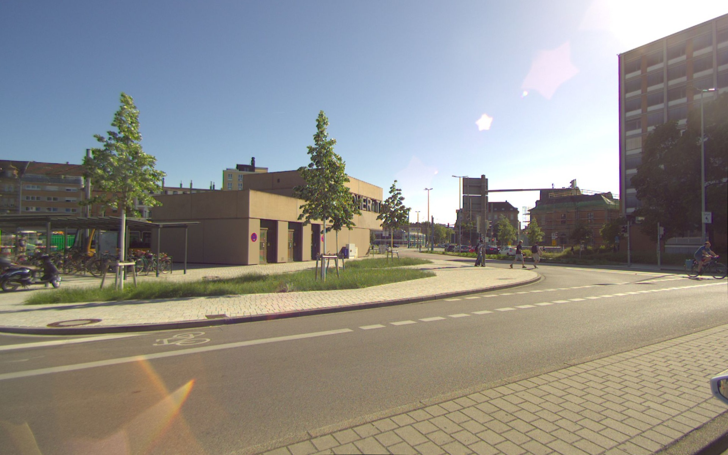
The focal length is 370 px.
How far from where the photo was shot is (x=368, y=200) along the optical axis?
40.1 meters

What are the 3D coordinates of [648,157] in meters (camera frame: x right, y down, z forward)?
(34.78, -8.62, 46.09)

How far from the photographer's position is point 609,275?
1631 centimetres

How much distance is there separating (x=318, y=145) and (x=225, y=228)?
12622 mm

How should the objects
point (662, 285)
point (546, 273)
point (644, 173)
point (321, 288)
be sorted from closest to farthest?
point (321, 288)
point (662, 285)
point (546, 273)
point (644, 173)

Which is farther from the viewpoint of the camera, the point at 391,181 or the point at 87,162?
the point at 391,181

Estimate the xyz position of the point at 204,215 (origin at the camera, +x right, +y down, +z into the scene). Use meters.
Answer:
(-10.82, -0.93, 24.82)

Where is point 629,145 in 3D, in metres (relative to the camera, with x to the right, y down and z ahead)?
(50.87, -15.84, 72.17)

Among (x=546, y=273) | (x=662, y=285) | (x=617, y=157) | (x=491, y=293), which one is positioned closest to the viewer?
(x=491, y=293)

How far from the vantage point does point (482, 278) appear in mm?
14290

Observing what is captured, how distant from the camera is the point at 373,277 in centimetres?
1365

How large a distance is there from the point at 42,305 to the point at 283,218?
1799 centimetres

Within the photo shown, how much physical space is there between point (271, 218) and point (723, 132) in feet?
151

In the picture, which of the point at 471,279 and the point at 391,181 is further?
the point at 391,181

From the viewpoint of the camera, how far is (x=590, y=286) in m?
12.1

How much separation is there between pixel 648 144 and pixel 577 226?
512 inches

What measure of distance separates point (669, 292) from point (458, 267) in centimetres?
1082

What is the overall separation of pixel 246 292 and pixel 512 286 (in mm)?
8355

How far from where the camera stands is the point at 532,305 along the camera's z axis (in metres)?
8.43

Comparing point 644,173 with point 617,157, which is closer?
point 644,173

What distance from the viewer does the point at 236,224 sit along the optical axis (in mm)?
23465

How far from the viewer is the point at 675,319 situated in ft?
22.2

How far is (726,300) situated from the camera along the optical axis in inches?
358
